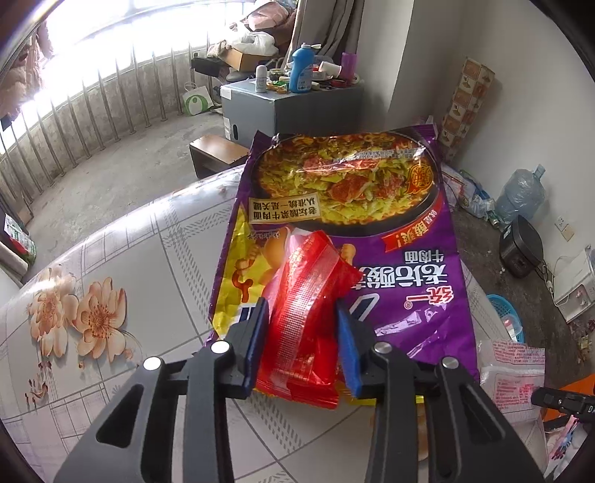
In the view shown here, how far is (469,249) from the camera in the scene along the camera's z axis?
0.828 m

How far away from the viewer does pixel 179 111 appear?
57.80 inches

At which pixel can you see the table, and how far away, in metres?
(112, 278), 0.144 metres

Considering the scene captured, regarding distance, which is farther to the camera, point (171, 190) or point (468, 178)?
point (468, 178)

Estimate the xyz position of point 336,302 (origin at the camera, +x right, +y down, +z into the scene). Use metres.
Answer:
(0.019, 0.026, 0.109)

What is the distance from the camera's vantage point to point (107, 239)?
16.4 cm

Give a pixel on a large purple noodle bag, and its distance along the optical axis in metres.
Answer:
(372,207), 0.176 metres

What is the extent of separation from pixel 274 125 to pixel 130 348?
2.395 ft

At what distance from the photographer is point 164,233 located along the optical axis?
0.173 meters

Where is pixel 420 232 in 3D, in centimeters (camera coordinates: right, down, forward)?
(10.0, -1.4, 16.5)

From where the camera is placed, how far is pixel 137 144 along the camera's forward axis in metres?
1.192

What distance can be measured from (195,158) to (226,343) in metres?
0.984

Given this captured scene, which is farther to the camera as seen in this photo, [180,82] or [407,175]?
[180,82]

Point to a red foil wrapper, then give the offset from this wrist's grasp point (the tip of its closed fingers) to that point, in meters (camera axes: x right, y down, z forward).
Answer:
(312, 293), offset (0.008, -0.014, -0.023)

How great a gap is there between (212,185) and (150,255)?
0.094 m

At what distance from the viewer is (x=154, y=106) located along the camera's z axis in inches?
51.14

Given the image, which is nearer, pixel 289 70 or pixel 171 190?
pixel 289 70

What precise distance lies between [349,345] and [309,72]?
84.2 centimetres

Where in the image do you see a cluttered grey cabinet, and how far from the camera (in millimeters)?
(290, 111), 666 millimeters

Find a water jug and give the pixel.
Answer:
[520,193]

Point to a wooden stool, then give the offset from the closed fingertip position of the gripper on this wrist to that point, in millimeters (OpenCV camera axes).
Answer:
(215, 152), offset (-311, -404, 639)

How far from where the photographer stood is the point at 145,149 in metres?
1.140

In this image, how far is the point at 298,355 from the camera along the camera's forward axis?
94mm
